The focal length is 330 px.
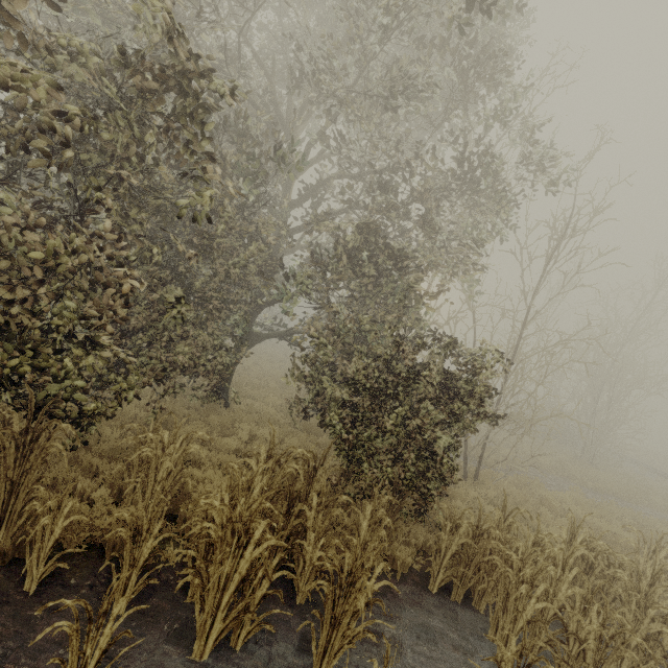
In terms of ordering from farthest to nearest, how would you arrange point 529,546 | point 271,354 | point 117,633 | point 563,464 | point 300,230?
1. point 271,354
2. point 563,464
3. point 300,230
4. point 529,546
5. point 117,633

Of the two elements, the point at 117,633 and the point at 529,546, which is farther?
the point at 529,546

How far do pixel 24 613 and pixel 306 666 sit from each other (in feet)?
10.2

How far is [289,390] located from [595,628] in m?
12.5

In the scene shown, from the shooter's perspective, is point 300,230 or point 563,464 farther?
point 563,464

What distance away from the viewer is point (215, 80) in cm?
385

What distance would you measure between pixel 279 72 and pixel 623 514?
70.5 ft

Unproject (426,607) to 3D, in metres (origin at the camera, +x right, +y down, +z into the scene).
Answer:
(1.48, 4.40, 5.36)

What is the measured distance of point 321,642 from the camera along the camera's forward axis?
3.72 metres

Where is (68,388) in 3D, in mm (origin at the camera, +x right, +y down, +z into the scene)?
(-3377, 697, 4246)

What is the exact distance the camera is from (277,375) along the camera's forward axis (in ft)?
59.4

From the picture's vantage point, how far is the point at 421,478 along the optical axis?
6.74 metres

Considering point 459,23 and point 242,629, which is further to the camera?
point 459,23

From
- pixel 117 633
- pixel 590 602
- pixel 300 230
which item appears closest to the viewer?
pixel 117 633

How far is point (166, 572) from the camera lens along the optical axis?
14.8 feet

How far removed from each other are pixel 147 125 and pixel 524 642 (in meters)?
7.52

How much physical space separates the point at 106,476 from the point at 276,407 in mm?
7640

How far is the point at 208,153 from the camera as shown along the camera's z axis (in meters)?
4.25

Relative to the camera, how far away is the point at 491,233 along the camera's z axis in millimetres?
10234

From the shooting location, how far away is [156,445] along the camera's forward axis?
16.4 feet

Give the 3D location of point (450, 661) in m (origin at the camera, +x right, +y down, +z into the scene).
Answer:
(1.59, 4.46, 4.55)

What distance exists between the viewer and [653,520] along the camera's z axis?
1310 cm

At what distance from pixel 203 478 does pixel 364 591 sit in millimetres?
3852
